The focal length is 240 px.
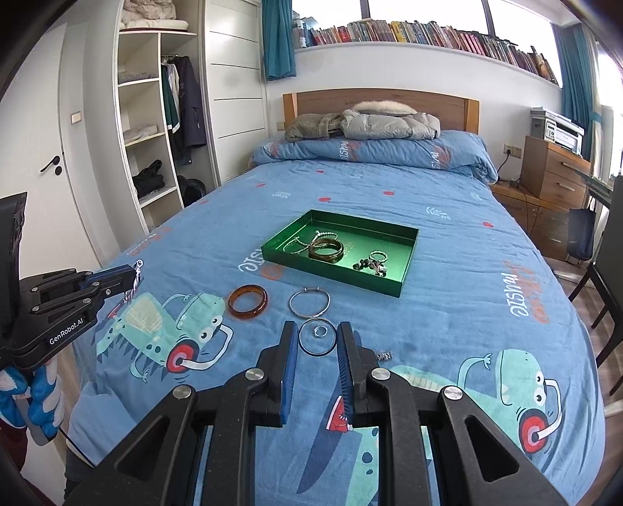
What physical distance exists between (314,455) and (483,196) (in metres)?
1.17

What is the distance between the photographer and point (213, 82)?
3.932ft

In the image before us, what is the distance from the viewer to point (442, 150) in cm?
114.1

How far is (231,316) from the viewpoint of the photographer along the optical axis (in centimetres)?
39.9

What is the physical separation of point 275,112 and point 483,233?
200.0cm

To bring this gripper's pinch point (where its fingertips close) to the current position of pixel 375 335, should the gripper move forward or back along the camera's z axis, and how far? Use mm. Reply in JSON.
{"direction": "forward", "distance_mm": 214}

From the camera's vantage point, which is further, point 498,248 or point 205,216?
point 205,216

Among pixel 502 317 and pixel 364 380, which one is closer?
pixel 364 380

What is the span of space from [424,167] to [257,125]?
1.45 metres

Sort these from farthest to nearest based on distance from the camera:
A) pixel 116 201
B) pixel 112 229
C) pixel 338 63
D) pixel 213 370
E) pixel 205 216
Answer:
pixel 338 63 > pixel 112 229 > pixel 116 201 > pixel 205 216 > pixel 213 370

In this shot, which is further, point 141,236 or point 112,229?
point 112,229

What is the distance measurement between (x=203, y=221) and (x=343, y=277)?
58.1 cm

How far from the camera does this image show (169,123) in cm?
109.8

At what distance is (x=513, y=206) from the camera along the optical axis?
1.18 meters

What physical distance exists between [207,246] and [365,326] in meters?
0.47

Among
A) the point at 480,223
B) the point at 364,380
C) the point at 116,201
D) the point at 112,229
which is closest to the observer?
the point at 364,380

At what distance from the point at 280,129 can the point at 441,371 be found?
2213mm

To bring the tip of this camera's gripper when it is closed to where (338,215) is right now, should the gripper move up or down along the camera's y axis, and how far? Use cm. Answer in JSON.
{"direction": "up", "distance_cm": 17.1}

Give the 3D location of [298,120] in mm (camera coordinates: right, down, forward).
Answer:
(-129, -987, 1410)

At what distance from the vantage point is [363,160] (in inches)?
51.28

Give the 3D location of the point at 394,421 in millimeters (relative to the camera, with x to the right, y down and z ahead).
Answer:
(22, 44, 55)

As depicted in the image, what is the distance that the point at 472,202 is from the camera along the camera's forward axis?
81.2 cm

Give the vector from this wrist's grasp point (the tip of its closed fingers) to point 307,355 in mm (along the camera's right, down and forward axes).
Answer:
(-15, 91, 197)

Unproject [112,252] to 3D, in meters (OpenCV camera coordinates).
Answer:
(-1.512, -0.102, 1.288)

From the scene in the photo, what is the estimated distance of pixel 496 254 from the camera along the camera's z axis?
1.615 feet

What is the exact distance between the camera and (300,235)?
60.2 centimetres

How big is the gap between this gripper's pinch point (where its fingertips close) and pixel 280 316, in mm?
274
